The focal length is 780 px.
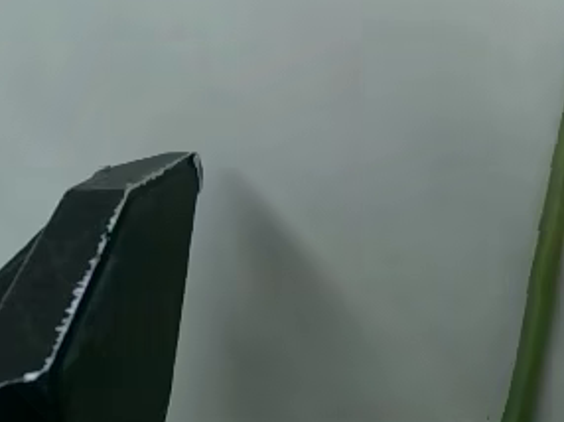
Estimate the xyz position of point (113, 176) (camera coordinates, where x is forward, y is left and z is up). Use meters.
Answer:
(0.085, 0.018, 0.004)

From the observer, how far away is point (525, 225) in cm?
11.1

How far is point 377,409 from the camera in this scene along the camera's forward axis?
10.9 cm

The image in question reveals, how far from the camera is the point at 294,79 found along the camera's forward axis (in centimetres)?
11.9

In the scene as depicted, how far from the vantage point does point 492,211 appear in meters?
0.11

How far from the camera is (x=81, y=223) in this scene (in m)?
0.07

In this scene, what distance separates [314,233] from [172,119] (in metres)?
0.03

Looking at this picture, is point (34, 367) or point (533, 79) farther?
point (533, 79)

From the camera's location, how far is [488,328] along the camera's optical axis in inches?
4.30

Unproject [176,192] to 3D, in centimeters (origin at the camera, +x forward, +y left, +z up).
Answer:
(9.1, 1.2, 0.2)

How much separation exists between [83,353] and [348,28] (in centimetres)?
7.3

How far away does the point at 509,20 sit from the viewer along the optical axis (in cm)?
11.8

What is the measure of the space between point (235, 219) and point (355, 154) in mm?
20

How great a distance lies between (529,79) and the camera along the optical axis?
0.12 metres

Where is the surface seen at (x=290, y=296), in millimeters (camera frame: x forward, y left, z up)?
(112, -1, -12)

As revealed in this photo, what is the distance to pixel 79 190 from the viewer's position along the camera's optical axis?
0.08 m

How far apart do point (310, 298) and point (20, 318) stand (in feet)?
0.18
